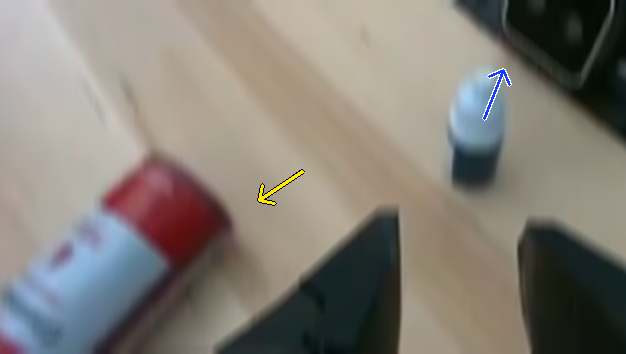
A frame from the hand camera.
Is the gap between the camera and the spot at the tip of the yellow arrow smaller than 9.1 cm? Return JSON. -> {"answer": false}
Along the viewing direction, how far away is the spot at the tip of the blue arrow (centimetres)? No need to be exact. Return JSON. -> {"answer_cm": 22}
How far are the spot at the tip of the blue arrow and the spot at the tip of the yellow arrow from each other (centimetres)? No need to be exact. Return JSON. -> {"answer_cm": 11}
